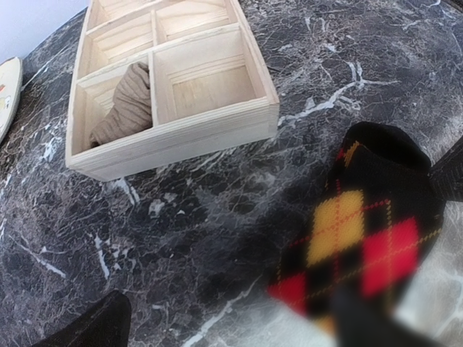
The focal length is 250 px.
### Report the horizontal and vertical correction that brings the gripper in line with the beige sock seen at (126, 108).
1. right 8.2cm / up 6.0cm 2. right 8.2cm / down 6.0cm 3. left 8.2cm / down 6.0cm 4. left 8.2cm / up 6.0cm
4

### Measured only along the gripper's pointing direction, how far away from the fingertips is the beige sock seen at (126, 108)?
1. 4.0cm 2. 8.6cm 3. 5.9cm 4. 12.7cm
4

